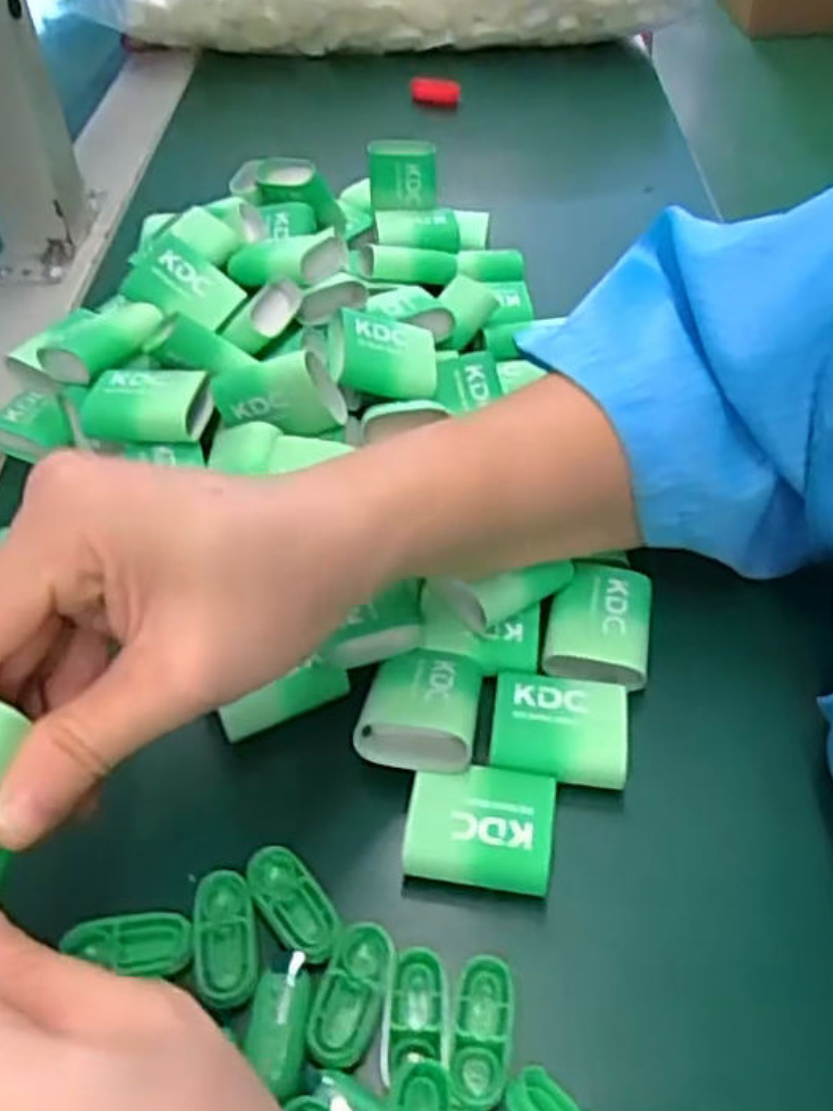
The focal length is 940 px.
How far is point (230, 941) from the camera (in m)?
0.250
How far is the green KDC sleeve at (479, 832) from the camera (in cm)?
27.2
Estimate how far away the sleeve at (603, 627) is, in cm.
32.3
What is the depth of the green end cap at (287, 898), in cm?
25.8
